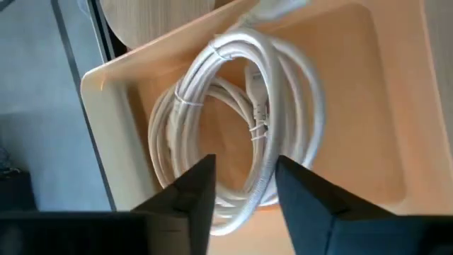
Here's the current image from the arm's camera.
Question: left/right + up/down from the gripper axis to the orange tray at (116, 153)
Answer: left 5.1 inches / down 2.0 inches

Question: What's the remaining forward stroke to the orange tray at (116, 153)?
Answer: approximately 4.9 inches

